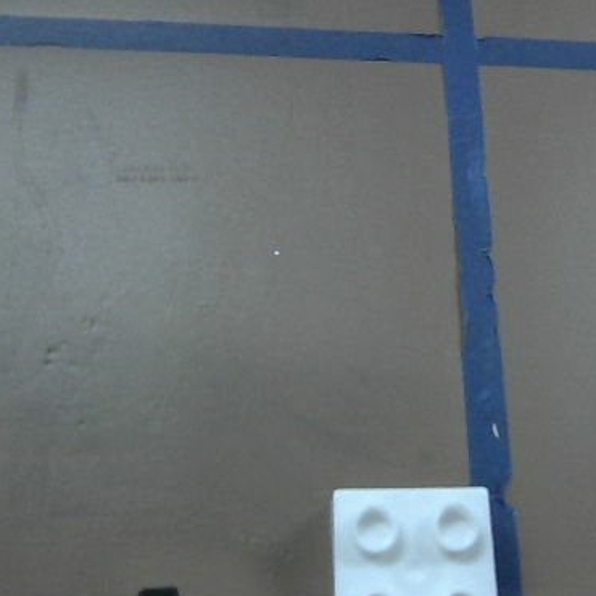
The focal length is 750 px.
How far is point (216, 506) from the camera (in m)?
0.170
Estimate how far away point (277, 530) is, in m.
0.169
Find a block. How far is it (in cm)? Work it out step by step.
Position in the image: (414, 551)
Endpoints: (333, 575), (493, 571)
Size in the image = sqrt((493 - 333)^2 + (575 - 571)^2) = 160 px
Real size ≈ 3.2 cm
Distance = focal length * real size / size in the image = 750 * 3.2 / 160 = 15.0 cm
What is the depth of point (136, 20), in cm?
21.1
